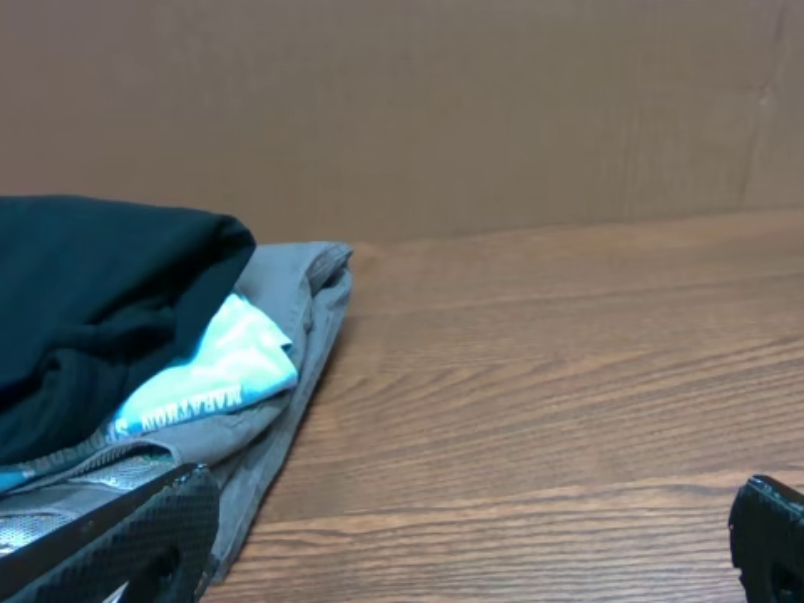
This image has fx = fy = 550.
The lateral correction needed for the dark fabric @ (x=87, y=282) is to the left.
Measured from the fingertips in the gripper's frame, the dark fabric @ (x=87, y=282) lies 206 mm left, 42 mm down and 188 mm forward.
